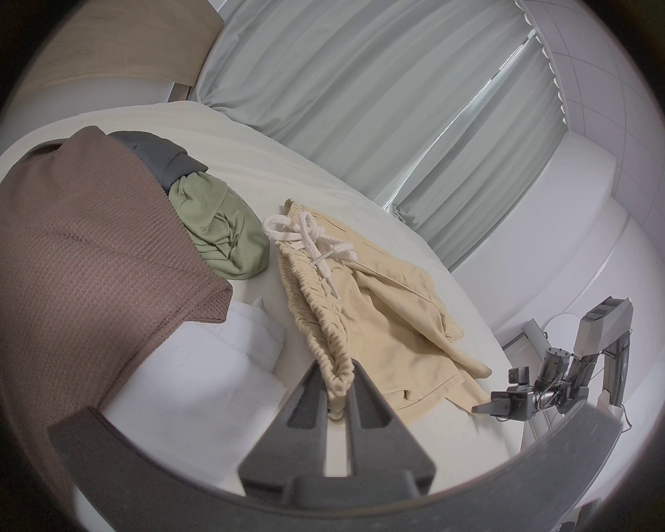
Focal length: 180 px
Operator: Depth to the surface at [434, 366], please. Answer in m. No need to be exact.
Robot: 0.22
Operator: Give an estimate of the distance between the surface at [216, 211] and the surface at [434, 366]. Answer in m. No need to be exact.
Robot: 0.33
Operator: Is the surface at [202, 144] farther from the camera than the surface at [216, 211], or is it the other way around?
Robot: surface at [202, 144]
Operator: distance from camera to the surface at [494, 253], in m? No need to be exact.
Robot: 1.57
